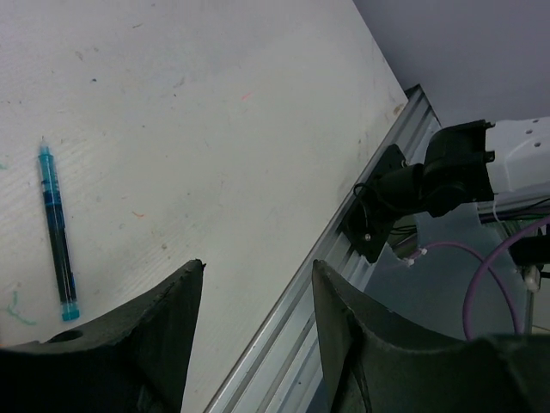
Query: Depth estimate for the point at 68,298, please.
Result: About 8.5 in from the camera.
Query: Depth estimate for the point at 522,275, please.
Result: About 31.2 in from the camera.
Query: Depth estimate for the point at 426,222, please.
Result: About 21.5 in from the camera.
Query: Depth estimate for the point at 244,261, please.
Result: About 12.4 in from the camera.
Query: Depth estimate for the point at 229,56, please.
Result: About 13.9 in from the camera.
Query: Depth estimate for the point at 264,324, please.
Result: About 12.3 in from the camera.
